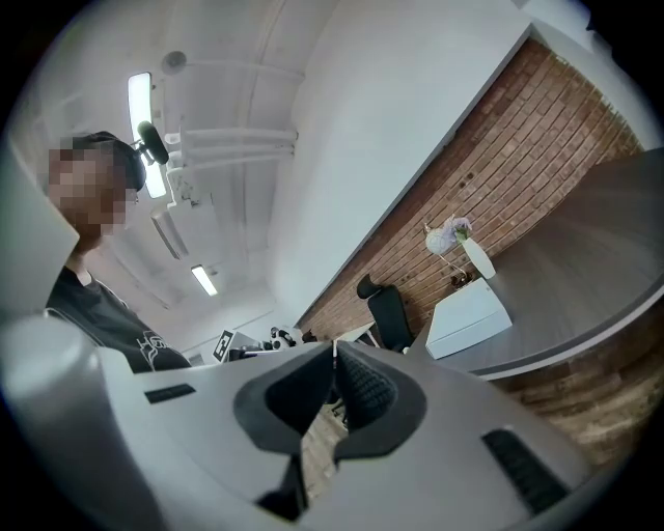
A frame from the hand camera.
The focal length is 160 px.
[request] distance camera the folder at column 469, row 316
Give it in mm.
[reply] Estimated at 365 mm.
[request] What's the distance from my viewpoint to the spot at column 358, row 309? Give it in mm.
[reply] 1911 mm or so.
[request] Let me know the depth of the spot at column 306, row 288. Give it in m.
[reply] The camera is 2.565 m from the spot at column 306, row 288.
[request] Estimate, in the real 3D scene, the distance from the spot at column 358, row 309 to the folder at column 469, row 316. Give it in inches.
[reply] approx 63.0 in
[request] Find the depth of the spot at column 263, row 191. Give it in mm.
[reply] Estimated at 2299 mm.
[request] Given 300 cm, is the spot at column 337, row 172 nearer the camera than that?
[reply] Yes
